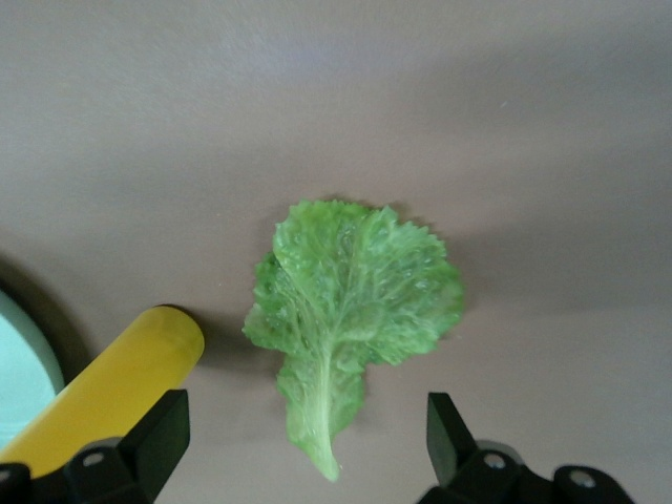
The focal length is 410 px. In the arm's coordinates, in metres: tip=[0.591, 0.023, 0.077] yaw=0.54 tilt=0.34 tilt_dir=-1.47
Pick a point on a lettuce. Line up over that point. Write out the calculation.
Lettuce: pixel (358, 288)
Spot straight below the gripper: (334, 315)
Gap right in the picture ≈ 0.012 m
Gap up in the picture ≈ 0.015 m
Picture right, in the arm's axes = (cos(yaw), sin(yaw)) = (cos(0.54), sin(0.54)) = (0.858, 0.514)
Picture up, in the arm's axes = (-sin(yaw), cos(yaw)) = (-0.514, 0.858)
Move = gap right · picture right + gap up · picture up = 0.012 · (0.858, 0.514) + 0.015 · (-0.514, 0.858) = (0.003, 0.019) m
New position = tip + move = (0.591, 0.023) + (0.003, 0.019) = (0.594, 0.042) m
Length of the move = √(0.003² + 0.019²) = 0.019 m
Lined up already (within 0.02 m)? 0.019 < 0.02, so yes
